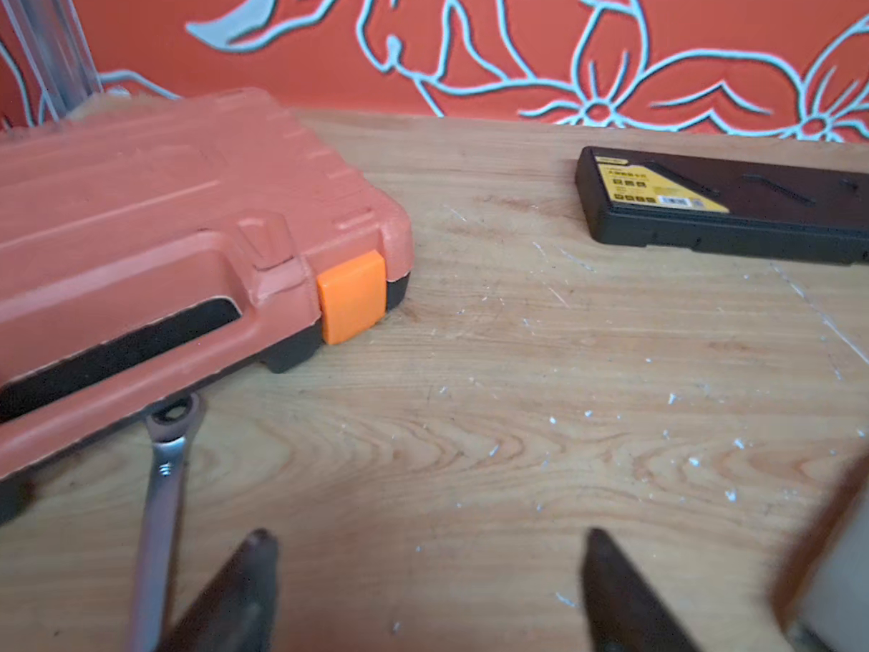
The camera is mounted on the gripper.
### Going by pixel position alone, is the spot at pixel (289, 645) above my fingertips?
No.

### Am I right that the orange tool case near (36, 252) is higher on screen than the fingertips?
Yes.

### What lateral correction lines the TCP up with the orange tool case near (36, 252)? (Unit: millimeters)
157 millimeters left.

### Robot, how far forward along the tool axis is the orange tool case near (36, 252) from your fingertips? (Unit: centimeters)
11.1 centimeters.

